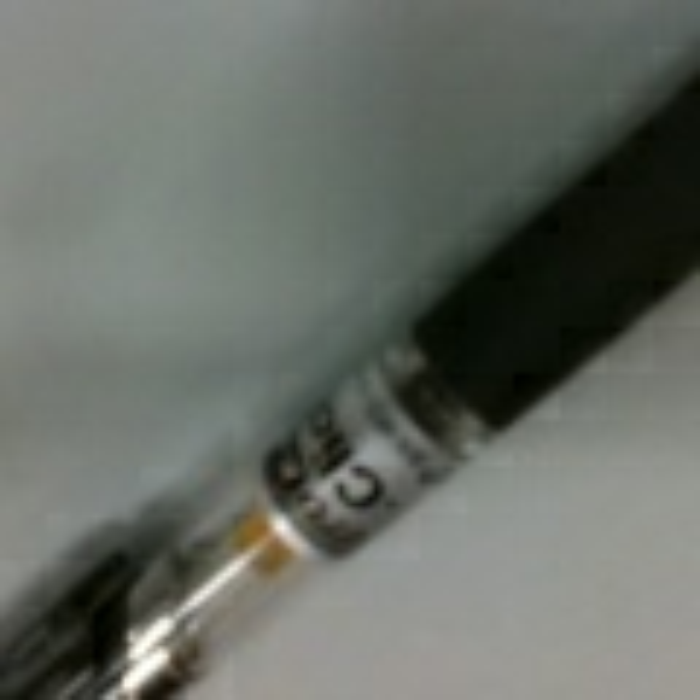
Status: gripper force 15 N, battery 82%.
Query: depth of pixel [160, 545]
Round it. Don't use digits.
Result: Three inches
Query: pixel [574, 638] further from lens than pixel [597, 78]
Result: Yes
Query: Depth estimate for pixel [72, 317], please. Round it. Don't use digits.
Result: Three inches
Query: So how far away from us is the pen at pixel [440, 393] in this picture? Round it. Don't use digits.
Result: Three inches
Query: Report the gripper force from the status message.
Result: 15 N
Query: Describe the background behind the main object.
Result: It is a plain, blurry grey surface.
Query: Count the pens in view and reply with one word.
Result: One
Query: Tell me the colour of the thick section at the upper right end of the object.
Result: It is black.
